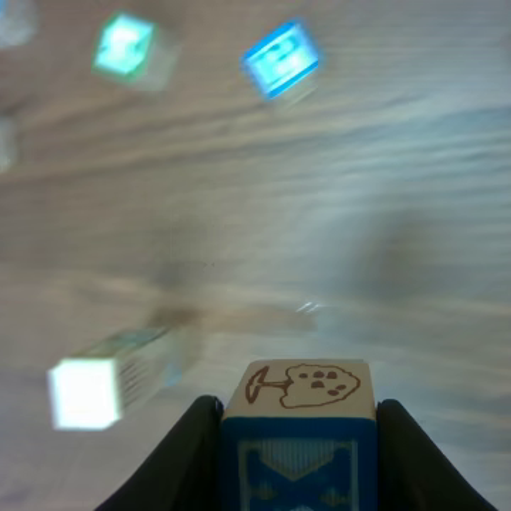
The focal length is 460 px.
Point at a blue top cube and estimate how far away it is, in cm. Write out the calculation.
Position in the image: (281, 61)
Opposite edges: (254, 78), (310, 40)
Apparent size = √((310 − 254)² + (78 − 40)²) = 68 px
True size ≈ 3.6 cm
Distance = focal length × true size / apparent size = 460 × 3.6 / 68 = 24.4 cm
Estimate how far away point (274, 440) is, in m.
0.076
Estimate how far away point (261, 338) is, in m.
0.294
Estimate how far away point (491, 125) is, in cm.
25.9
